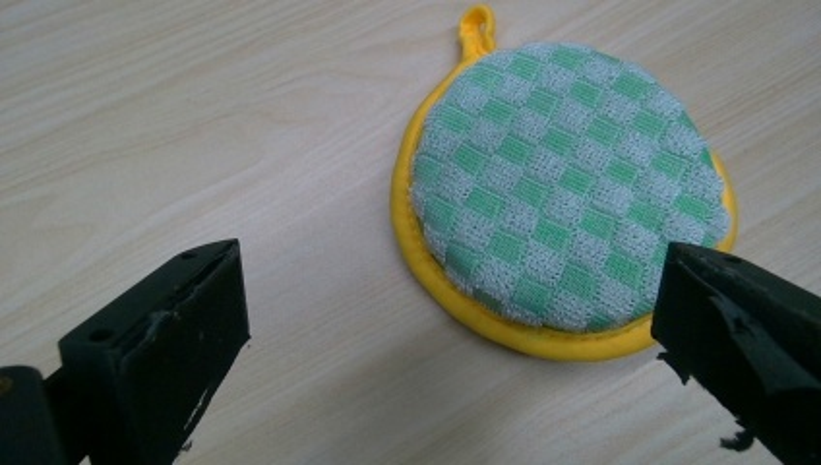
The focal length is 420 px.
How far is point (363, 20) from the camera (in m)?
0.199
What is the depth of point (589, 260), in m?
0.135
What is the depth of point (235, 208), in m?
0.173
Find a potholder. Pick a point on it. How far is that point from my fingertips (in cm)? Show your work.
Where the fingertips would meet: at (446, 260), depth ≈ 11.4 cm
Potholder: at (560, 173), depth ≈ 14.4 cm
Forward = object depth - fingertip depth = 14.4 - 11.4 = 3.0 cm
Right of the fingertips ≈ 4.2 cm
Down from the fingertips ≈ -2.8 cm
Straight-line distance = √(forward² + right² + down²) = √(3.0² + 4.2² + (-2.8)²) = 5.9 cm
